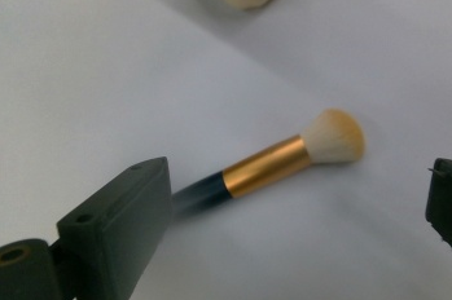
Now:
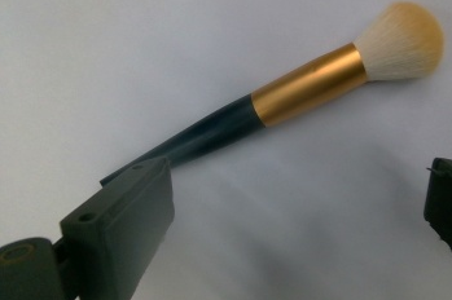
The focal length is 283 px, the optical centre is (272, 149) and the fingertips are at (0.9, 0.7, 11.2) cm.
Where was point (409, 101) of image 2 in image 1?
[347, 179]
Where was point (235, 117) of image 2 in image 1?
[208, 187]
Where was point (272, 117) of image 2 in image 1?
[238, 189]
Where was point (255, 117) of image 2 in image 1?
[224, 188]
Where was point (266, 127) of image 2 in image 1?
[233, 198]
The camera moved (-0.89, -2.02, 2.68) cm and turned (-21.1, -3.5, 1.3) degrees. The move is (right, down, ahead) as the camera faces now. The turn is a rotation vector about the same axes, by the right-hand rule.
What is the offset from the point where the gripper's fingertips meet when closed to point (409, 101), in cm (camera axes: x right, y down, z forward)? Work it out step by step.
Same point in image 1: (347, 179)
Lens distortion: small
With the camera's turn undone = (347, 179) rotated by (21.1, 3.5, -1.3) degrees = (368, 70)
Disparity in x = 368 − 409 = -41 px
Pixels from centre = 368 − 272 = 96 px
Depth = (focal length × move right − pixels from centre × move ahead) / disparity = (283 × (-0.89) − 96 × 2.68) / (-41) = (-251.87 − 257.28) / (-41) = -509.15 / (-41) = 12.4 cm
Right of the camera = (x − centre x) × depth / focal length = (409 − 272) × 12.4 / 283 = 6.0 cm
Down from the camera = (y − centre y) × depth / focal length = (101 − 149) × 12.4 / 283 = -2.1 cm
From the fingertips = (right, down, depth) − fingertips = (6.0, -2.1, 12.4) − (0.9, 0.7, 11.2) = (5.1, -2.8, 1.2) cm
Between the fingers? no
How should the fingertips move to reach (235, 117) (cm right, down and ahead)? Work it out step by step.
Same point in image 1: (208, 187)
Lens distortion: small
With the camera's turn undone = (208, 187) rotated by (21.1, 3.5, -1.3) degrees = (225, 83)
Disparity in y = 83 − 117 = -34 px
Pixels from centre = 83 − 149 = -66 px
Depth = (focal length × move down − pixels from centre × move ahead) / disparity = (283 × (-2.02) − (-66) × 2.68) / (-34) = (-571.66 − (-176.88)) / (-34) = -394.78 / (-34) = 11.6 cm
Right of the camera = (x − centre x) × depth / focal length = (235 − 272) × 11.6 / 283 = -1.5 cm
Down from the camera = (y − centre y) × depth / focal length = (117 − 149) × 11.6 / 283 = -1.3 cm
From the fingertips = (right, down, depth) − fingertips = (-1.5, -1.3, 11.6) − (0.9, 0.7, 11.2) = (-2.4, -2.0, 0.4) cm
Between the fingers? maybe
